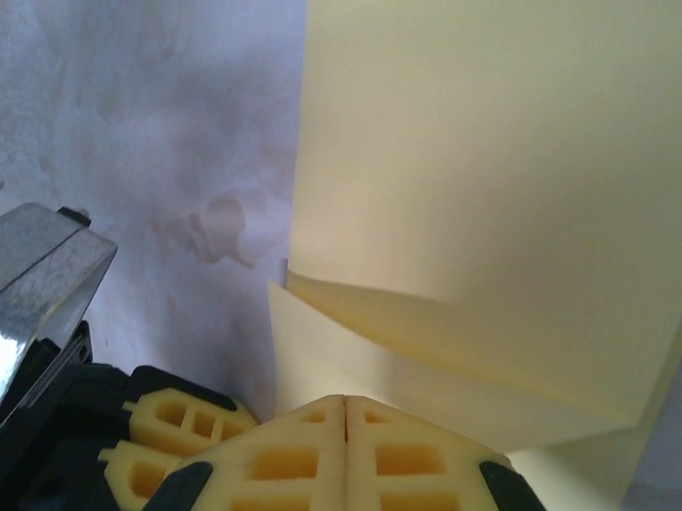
the surface at 570,132 depth value:
3.1 inches
the surface at 435,55 vs the surface at 658,128 closest:
the surface at 658,128
the surface at 358,306 compared to the paper near 480,160, nearer:
the paper near 480,160
camera-to-surface at 28,267 distance:
3.5 inches
camera-to-surface at 323,38 distance:
4.6 inches
